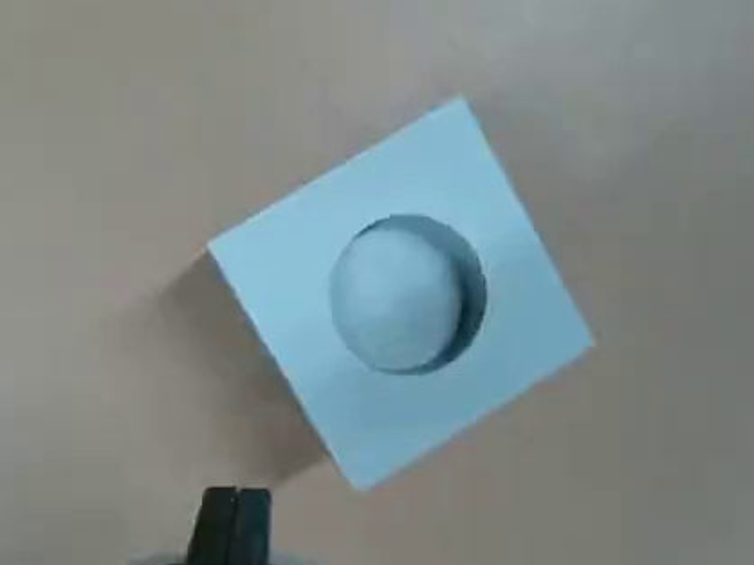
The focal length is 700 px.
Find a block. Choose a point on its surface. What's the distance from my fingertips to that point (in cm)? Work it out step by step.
Where the fingertips would meet: pixel (240, 526), depth ≈ 15.6 cm
Block: pixel (401, 289), depth ≈ 22.6 cm
Forward = object depth - fingertip depth = 22.6 - 15.6 = 7.0 cm
Right of the fingertips ≈ 4.8 cm
Down from the fingertips ≈ -5.4 cm
Straight-line distance = sqrt(forward^2 + right^2 + down^2) = sqrt(7.0^2 + 4.8^2 + (-5.4)^2) = 10.1 cm
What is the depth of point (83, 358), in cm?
28.8
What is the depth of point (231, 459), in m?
0.29
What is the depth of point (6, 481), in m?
0.29
